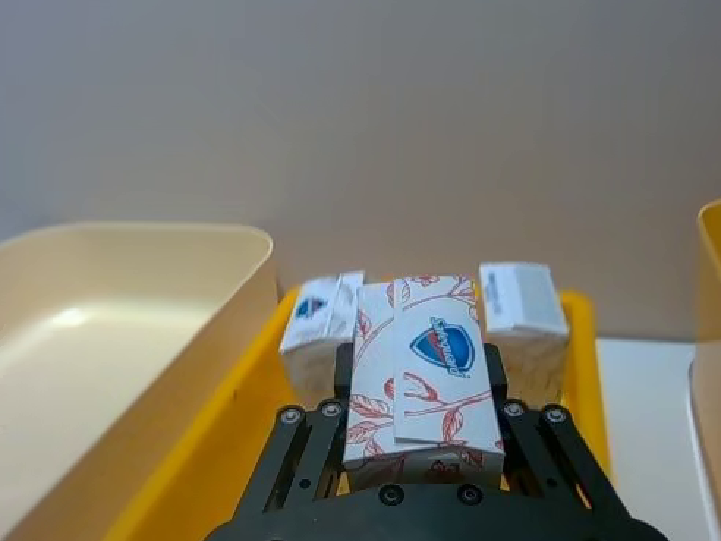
> What's the distance from my viewpoint to the spot at pixel [616, 329]?
~39.9 cm.
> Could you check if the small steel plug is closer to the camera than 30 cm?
There isn't a small steel plug in this view.
> Find a white-and-orange patterned carton and give the pixel.
[430, 373]
